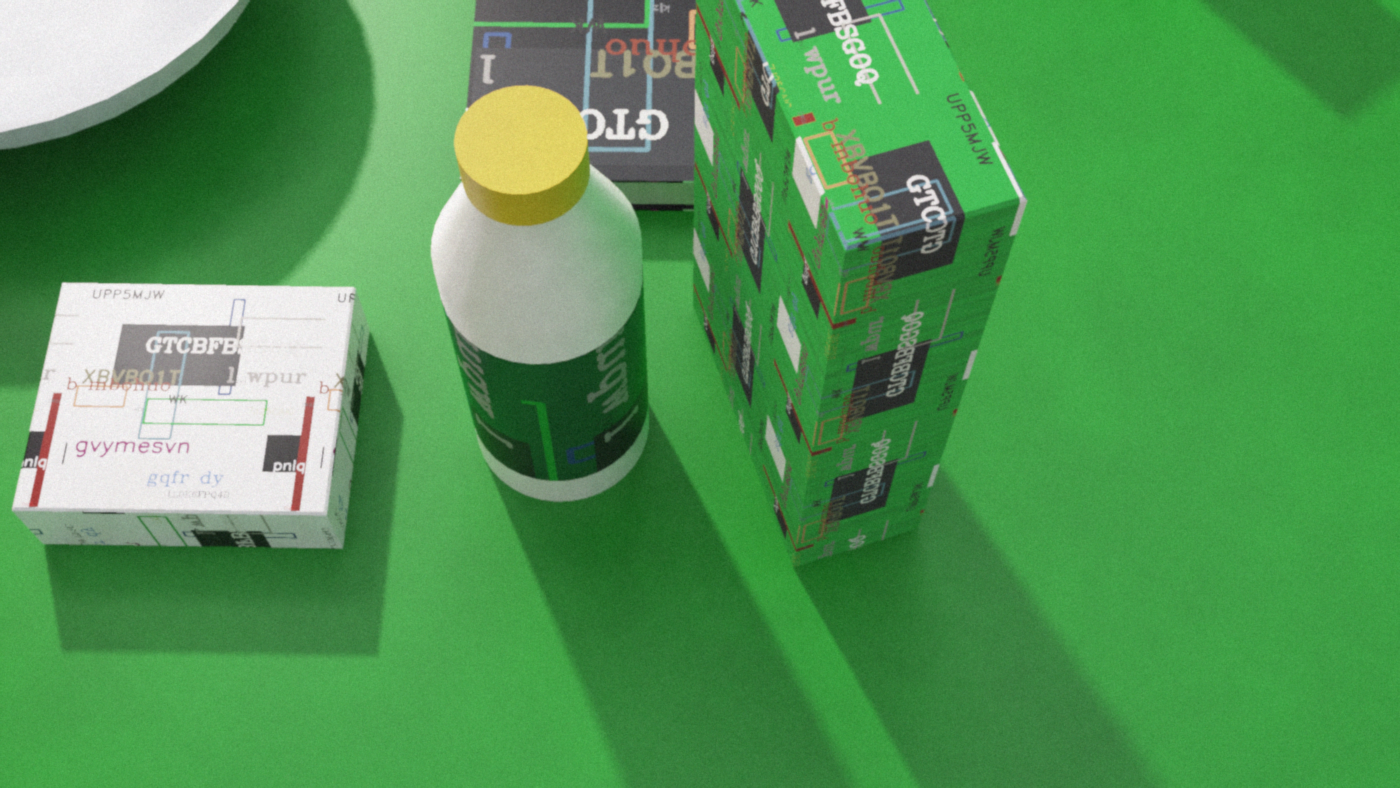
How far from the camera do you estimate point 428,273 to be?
0.523 m

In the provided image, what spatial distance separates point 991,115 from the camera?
1.815 ft

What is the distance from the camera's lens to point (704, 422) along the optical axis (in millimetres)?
499

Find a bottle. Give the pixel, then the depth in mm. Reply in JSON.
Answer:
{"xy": [544, 298], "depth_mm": 391}

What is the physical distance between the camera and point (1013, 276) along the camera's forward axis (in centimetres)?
52.4

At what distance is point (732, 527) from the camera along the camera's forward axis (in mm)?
484

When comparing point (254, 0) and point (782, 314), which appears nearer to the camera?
point (782, 314)

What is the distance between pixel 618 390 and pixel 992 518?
0.124 m

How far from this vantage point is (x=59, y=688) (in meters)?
0.459

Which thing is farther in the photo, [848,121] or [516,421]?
[516,421]

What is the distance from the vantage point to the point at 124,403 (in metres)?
0.471

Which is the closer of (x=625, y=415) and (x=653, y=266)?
(x=625, y=415)

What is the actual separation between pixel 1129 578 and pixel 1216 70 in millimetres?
193

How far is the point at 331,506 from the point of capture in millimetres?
463

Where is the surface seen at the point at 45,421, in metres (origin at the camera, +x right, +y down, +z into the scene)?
(-0.188, 0.008, 0.468)

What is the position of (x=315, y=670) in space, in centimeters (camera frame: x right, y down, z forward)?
(-10.9, 7.8, 46.3)

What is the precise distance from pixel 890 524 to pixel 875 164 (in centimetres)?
16.4

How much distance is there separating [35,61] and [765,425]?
0.290 m
